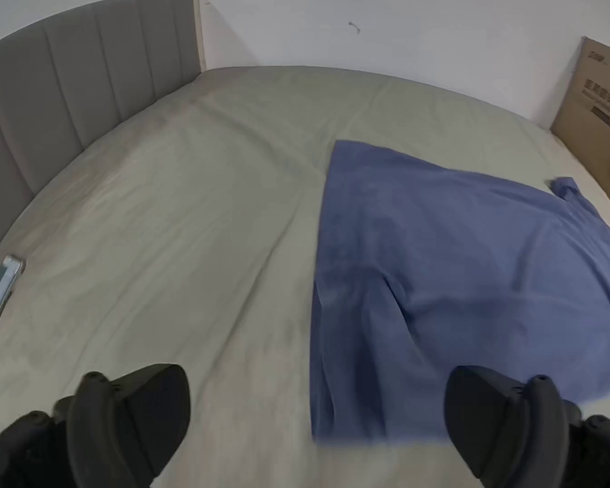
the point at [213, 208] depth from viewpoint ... 11.2 inches.
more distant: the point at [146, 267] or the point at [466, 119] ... The point at [466, 119].
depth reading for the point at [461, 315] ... 7.8 inches.
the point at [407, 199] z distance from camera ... 11.8 inches.
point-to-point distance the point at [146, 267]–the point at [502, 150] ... 26.2 inches.
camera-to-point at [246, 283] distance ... 8.7 inches.
